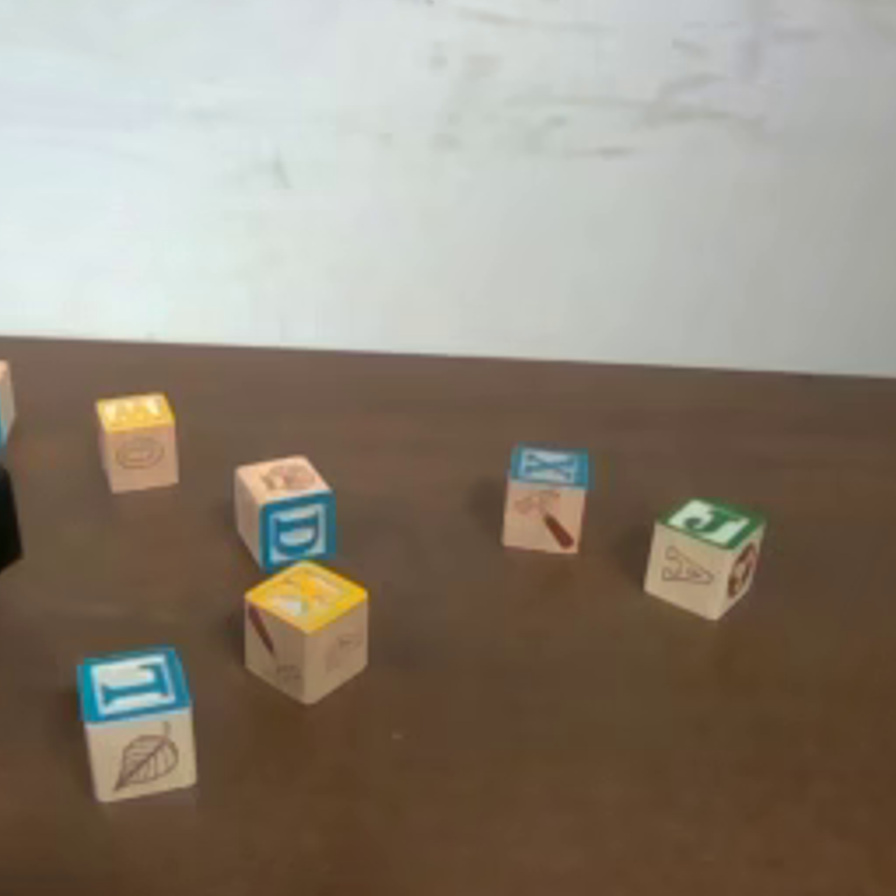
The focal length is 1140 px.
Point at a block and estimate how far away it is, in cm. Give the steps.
Location: (309, 603)
Opposite edges: (304, 565), (304, 701)
Apparent span = 701 - 565 = 136 px
True span: about 4.5 cm
Depth = focal length * true span / apparent span = 1140 * 4.5 / 136 = 37.7 cm
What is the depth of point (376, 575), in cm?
43.6
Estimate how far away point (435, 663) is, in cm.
38.9
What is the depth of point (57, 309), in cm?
63.2
